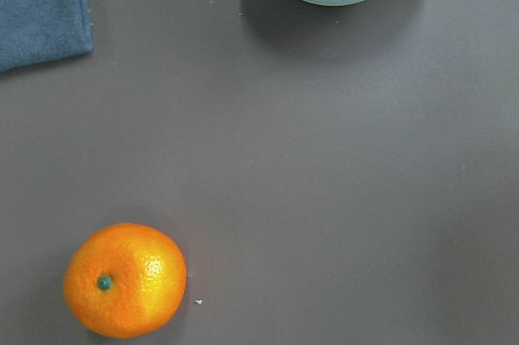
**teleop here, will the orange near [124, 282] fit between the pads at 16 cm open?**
yes

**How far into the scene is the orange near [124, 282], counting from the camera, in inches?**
10.8

